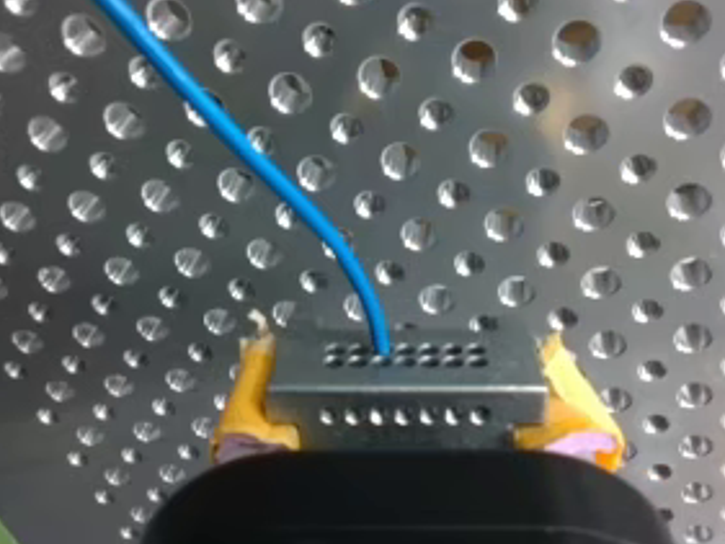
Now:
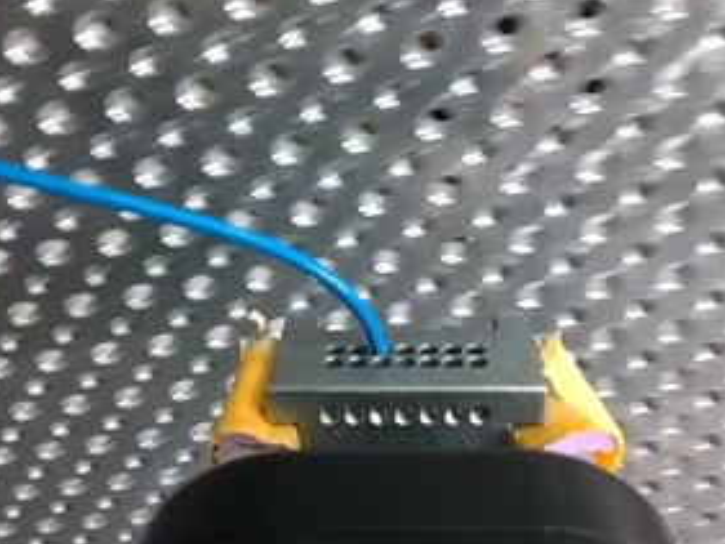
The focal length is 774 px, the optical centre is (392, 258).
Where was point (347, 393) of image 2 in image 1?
moved
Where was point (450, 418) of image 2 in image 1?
moved
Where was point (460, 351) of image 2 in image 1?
on the gripper
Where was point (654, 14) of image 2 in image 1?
out of view
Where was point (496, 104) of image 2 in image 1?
out of view
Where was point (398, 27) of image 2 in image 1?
out of view
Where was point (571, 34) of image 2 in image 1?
out of view
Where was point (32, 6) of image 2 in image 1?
out of view
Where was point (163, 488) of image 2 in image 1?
out of view
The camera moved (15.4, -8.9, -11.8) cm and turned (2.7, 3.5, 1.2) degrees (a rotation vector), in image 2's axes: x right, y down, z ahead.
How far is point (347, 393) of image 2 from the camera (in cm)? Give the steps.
Match in image 1: it moved, so can't triangulate
Estimated depth ≈ 11.4 cm
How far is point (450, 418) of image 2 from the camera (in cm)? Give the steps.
Match in image 1: it moved, so can't triangulate
Estimated depth ≈ 11.6 cm
